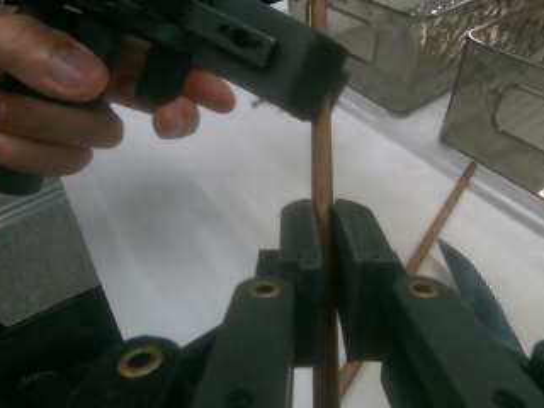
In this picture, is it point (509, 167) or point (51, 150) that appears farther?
point (509, 167)

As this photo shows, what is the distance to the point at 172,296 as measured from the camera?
19.5 cm

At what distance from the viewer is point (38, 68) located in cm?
12.2

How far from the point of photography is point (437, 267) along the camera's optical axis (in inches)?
7.68

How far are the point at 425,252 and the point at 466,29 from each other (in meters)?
0.173

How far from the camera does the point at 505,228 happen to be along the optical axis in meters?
0.209

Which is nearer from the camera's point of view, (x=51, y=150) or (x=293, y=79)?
(x=293, y=79)

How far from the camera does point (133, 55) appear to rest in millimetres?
163

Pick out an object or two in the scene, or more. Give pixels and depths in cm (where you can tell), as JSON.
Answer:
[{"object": "wooden-handled knife", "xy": [476, 298], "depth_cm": 16.7}, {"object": "brown chopstick", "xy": [322, 162]}]

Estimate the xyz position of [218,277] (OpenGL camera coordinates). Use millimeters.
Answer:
(-28, -40, -201)

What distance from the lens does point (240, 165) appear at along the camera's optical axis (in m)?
0.262

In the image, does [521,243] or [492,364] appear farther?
[521,243]

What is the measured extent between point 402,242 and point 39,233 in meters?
1.128

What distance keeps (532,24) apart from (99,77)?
29.4 centimetres

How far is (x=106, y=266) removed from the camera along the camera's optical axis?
0.211 meters

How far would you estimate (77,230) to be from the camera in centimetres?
106.4

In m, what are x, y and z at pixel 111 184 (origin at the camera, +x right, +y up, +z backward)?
(-0.109, 0.013, -0.256)

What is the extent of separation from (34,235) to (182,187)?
102.2 cm
